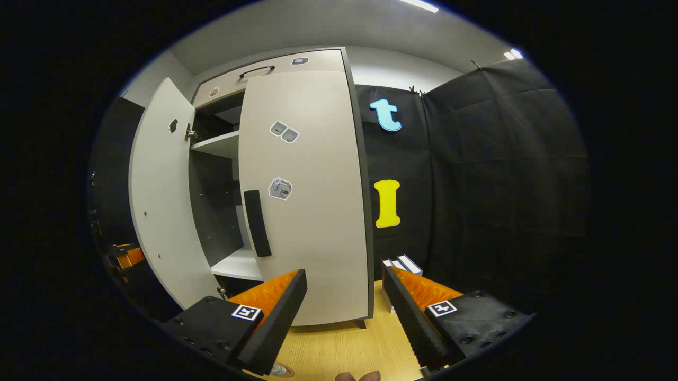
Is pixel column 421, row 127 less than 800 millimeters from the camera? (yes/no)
No.
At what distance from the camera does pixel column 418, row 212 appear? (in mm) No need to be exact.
~1081 millimeters.
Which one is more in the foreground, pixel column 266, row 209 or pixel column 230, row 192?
Pixel column 266, row 209.
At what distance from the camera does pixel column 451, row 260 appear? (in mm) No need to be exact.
~898 millimeters.
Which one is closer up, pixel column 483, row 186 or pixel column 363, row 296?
Pixel column 363, row 296.
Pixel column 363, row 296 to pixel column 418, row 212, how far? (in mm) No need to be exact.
~894 millimeters.
